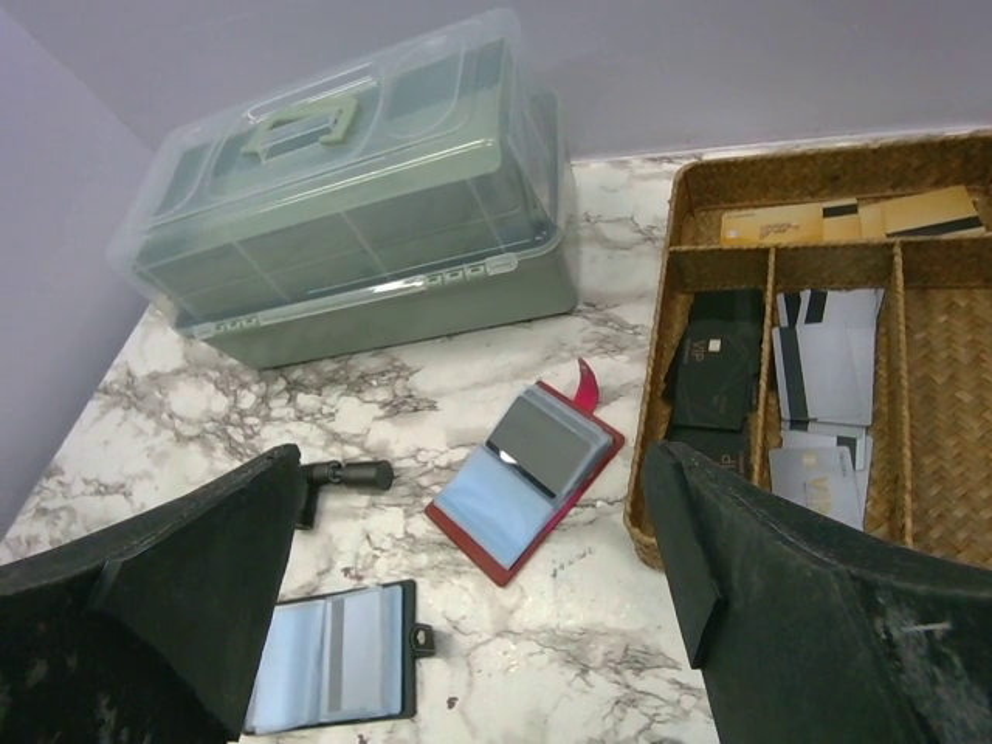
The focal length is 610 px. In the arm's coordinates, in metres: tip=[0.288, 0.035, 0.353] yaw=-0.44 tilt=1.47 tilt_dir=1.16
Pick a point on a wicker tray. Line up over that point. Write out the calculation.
Wicker tray: at (932, 430)
Spot straight below the gripper: (669, 663)
Gap right in the picture ≈ 0.207 m
Gap up in the picture ≈ 0.136 m
Picture right, in the arm's axes = (cos(yaw), sin(yaw)) = (cos(-0.44), sin(-0.44)) = (0.905, -0.426)
Picture up, in the arm's axes = (-sin(yaw), cos(yaw)) = (0.426, 0.905)
Move = gap right × picture right + gap up × picture up = 0.207 × (0.905, -0.426) + 0.136 × (0.426, 0.905) = (0.245, 0.035) m
Goal = tip + move = (0.288, 0.035) + (0.245, 0.035) = (0.533, 0.070) m
Length of the move = √(0.245² + 0.035²) = 0.247 m
Already lined up (within 0.02 m)? 0.247 ≥ 0.02, so no
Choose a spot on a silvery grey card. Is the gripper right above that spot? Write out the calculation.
Silvery grey card: at (814, 479)
Spot straight below the gripper: (669, 663)
Gap right in the picture ≈ 0.123 m
Gap up in the picture ≈ 0.111 m
Picture right, in the arm's axes = (cos(yaw), sin(yaw)) = (cos(-0.44), sin(-0.44)) = (0.905, -0.426)
Picture up, in the arm's axes = (-sin(yaw), cos(yaw)) = (0.426, 0.905)
Move = gap right × picture right + gap up × picture up = 0.123 × (0.905, -0.426) + 0.111 × (0.426, 0.905) = (0.159, 0.048) m
Goal = tip + move = (0.288, 0.035) + (0.159, 0.048) = (0.447, 0.083) m
Length of the move = √(0.159² + 0.048²) = 0.166 m
Lined up (within 0.02 m)? 0.166 ≥ 0.02, so no
